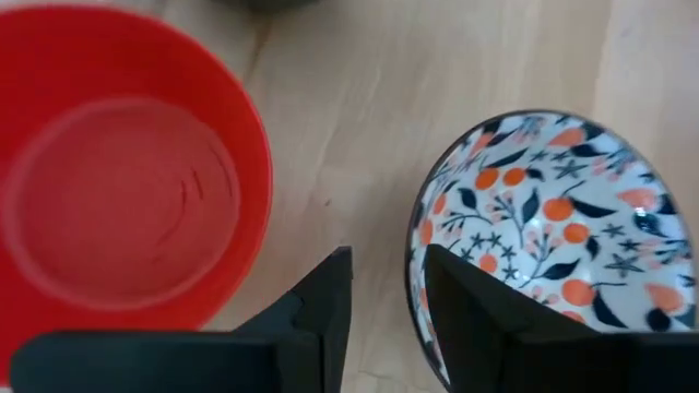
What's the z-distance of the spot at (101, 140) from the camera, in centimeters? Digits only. 15.1
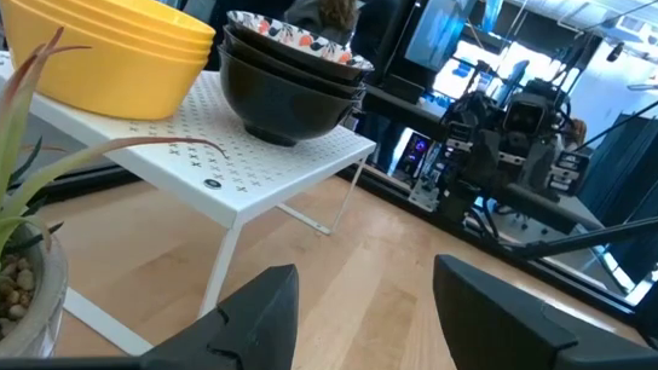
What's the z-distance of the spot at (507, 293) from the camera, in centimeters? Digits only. 7.8
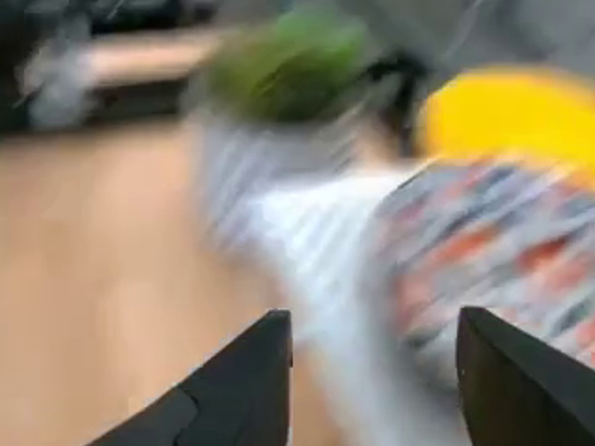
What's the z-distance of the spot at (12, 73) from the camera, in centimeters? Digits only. 55.8
